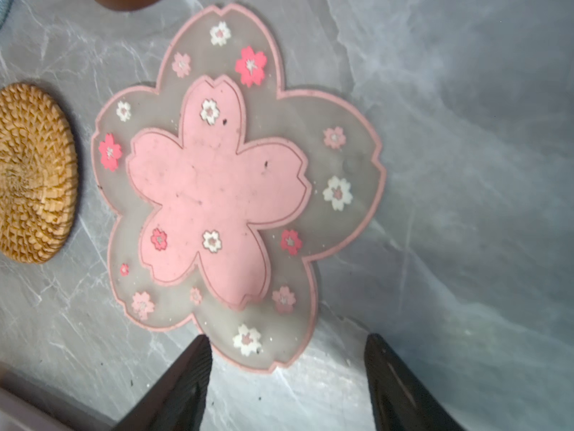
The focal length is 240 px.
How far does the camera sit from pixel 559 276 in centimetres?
7.8

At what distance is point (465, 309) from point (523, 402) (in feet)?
0.108

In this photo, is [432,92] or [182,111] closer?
[432,92]

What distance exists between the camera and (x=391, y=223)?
0.306 feet

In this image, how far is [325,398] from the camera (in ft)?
0.349

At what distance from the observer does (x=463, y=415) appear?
9.0 cm

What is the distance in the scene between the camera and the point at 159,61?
4.82 inches

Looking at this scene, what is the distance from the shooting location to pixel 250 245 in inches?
4.42

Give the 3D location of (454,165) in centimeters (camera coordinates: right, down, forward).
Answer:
(6.0, -1.7, 8.5)

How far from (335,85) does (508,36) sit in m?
0.057

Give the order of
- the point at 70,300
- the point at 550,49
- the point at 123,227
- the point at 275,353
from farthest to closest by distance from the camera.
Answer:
1. the point at 70,300
2. the point at 123,227
3. the point at 275,353
4. the point at 550,49

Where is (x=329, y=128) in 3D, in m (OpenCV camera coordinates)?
(0.017, -0.033, 0.098)

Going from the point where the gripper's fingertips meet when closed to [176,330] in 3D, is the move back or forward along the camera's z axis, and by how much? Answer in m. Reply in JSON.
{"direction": "forward", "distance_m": 0.034}

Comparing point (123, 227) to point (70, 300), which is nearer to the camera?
point (123, 227)

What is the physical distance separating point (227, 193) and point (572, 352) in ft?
0.445

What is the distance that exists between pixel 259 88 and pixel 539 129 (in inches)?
4.02

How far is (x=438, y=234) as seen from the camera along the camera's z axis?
0.290ft

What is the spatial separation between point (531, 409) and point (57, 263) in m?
0.247

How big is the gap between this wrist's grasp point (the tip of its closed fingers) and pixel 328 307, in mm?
22

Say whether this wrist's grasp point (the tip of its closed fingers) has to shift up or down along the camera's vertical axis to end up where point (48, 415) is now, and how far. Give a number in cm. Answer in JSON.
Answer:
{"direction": "down", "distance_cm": 8.0}

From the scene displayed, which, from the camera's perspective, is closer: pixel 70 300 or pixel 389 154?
pixel 389 154

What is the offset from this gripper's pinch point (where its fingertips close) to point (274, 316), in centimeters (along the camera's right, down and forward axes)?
(-0.7, -0.6, 1.5)

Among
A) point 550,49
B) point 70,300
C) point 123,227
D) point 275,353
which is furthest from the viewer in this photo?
point 70,300

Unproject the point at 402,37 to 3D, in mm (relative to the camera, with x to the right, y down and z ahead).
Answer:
(43, -62, 88)

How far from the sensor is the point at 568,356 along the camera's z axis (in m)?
0.079

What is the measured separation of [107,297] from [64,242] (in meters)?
0.043

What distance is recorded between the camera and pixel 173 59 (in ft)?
0.393
